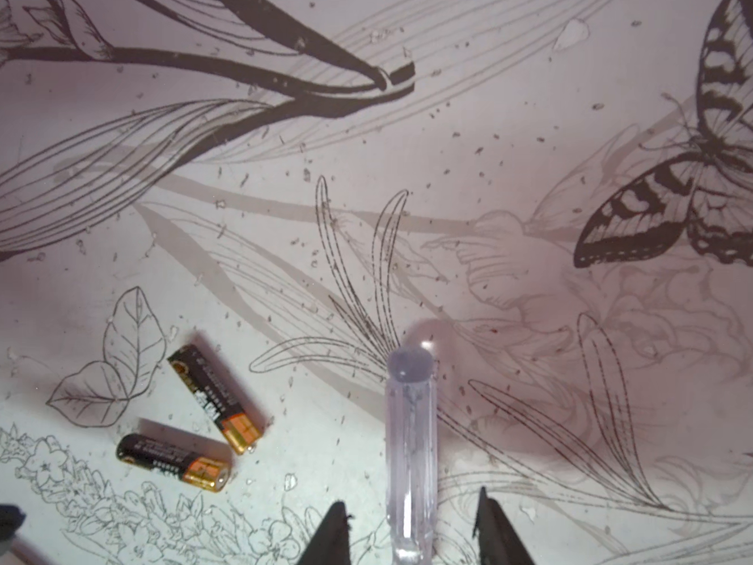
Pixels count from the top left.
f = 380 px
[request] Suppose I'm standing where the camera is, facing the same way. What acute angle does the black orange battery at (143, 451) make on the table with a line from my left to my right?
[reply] ~12 degrees
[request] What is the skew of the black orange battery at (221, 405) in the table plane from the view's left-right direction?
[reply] ~49 degrees
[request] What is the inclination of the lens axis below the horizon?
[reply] ~75 degrees
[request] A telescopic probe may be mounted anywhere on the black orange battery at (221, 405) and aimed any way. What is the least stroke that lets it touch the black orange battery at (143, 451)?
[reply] ~1.1 cm
